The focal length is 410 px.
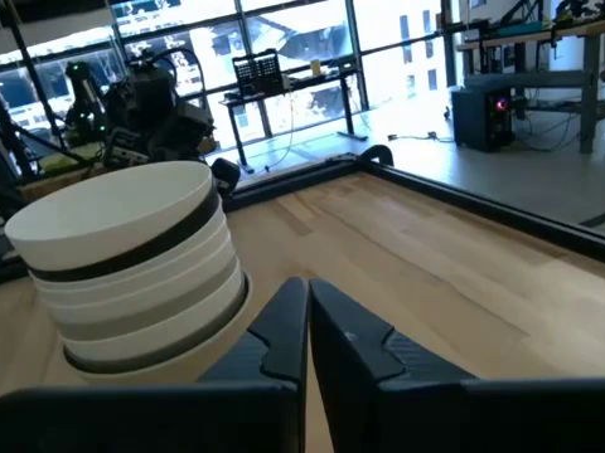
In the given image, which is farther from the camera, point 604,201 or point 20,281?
point 604,201

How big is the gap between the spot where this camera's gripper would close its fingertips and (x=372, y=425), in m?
0.049

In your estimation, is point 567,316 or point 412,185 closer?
point 567,316

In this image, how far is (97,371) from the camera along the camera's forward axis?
0.281 meters

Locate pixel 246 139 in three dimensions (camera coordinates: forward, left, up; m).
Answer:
(4.468, 0.618, 0.957)

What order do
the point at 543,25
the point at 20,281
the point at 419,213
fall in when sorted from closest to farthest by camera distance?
the point at 419,213
the point at 20,281
the point at 543,25

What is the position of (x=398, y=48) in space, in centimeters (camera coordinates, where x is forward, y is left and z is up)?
(453.6, -104.5, 194.6)

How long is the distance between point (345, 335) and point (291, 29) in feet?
15.565

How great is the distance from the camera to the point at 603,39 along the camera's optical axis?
2798 mm

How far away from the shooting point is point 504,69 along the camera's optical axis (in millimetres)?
3505

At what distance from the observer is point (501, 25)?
3.455m

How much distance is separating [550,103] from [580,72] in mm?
415

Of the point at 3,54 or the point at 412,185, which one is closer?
the point at 412,185

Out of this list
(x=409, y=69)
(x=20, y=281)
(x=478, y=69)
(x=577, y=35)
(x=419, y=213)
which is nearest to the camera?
(x=419, y=213)

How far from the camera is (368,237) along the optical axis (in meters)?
0.546

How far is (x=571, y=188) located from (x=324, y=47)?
2.871 meters

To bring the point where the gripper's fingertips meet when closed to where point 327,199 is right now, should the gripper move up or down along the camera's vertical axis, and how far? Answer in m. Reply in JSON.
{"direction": "up", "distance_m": 0.065}

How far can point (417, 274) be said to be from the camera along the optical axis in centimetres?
43.9

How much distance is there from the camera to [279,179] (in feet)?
2.712

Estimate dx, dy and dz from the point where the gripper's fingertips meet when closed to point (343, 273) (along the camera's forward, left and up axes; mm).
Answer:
(361, -42, -35)

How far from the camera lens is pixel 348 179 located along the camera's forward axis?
2.597ft

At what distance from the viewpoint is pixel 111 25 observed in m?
3.648

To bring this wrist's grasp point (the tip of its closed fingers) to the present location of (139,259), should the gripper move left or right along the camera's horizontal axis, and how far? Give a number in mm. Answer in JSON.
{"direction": "left", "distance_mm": 106}

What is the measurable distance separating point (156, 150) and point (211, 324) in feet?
1.108

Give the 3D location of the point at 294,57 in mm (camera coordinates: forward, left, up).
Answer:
(4413, 93, 1823)

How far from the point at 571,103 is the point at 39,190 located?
348.1 centimetres

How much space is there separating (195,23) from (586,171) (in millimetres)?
3632
